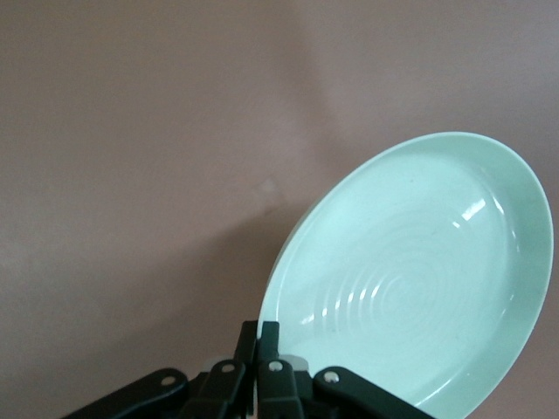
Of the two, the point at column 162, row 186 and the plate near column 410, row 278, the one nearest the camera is the plate near column 410, row 278.
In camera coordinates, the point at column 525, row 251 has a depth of 20 cm.
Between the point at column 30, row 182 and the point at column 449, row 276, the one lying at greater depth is the point at column 30, row 182.
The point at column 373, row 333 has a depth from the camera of 18 cm.
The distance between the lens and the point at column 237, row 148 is 30 cm.
